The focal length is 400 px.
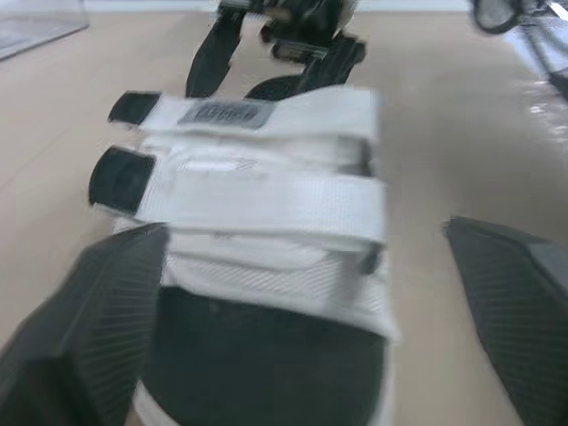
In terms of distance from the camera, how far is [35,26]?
1.722 ft

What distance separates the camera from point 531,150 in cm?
27.8

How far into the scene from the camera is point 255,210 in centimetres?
14.5

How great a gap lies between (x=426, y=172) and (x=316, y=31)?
11.5 cm

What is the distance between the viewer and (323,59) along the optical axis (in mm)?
253

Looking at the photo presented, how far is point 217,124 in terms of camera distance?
17.7cm

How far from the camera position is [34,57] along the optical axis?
0.51 m

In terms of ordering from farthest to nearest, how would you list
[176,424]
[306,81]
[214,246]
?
[306,81], [214,246], [176,424]

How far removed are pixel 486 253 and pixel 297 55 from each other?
0.23 metres

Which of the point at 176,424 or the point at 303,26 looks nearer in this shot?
the point at 176,424

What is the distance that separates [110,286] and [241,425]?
67 mm

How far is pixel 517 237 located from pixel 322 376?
0.07 m

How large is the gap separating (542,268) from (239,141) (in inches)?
5.07

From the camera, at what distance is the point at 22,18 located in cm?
51.0

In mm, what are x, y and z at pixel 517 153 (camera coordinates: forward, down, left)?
(276, -41, -160)

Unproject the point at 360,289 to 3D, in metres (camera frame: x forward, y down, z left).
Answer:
(0.139, 0.027, -0.027)

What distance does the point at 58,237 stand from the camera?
0.709 ft

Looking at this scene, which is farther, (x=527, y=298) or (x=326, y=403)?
(x=326, y=403)

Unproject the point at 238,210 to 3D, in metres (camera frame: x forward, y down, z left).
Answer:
(0.145, -0.001, 0.017)

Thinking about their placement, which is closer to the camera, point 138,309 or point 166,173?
point 138,309

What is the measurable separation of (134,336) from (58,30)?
0.63 metres

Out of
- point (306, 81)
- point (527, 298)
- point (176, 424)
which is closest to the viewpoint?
point (527, 298)

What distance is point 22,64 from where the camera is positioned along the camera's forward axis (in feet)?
1.59
